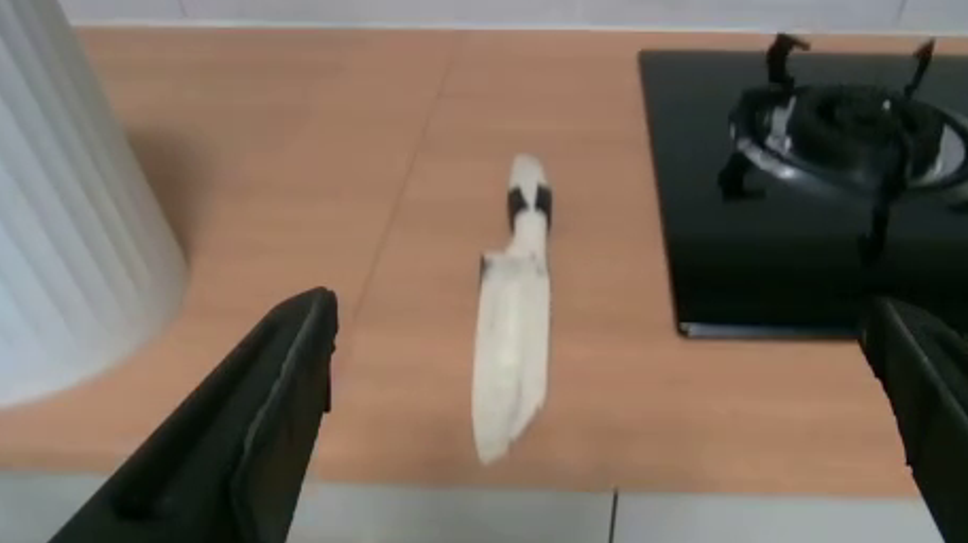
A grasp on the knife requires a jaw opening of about 3.9 cm.
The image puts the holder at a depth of 31.0 cm.
